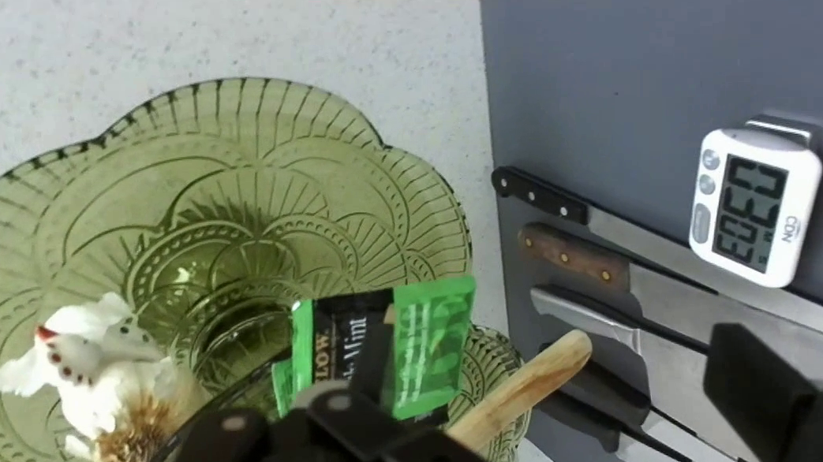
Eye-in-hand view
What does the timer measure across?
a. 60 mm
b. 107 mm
a.
